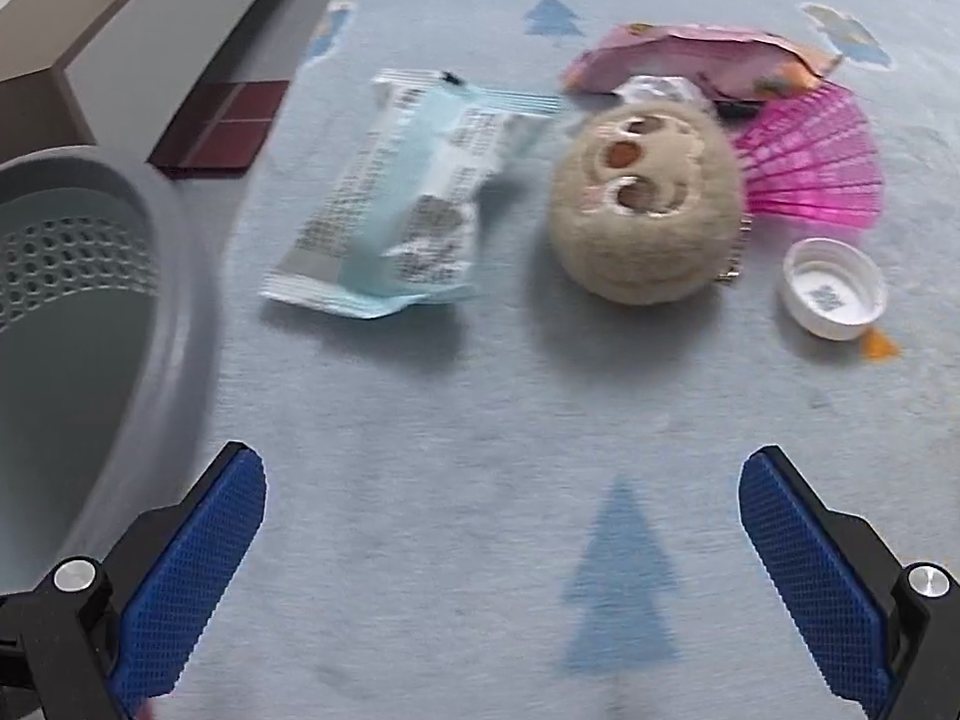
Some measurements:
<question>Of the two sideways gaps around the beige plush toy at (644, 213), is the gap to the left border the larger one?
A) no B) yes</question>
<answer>B</answer>
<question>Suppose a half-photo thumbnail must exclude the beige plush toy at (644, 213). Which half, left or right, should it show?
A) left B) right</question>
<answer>A</answer>
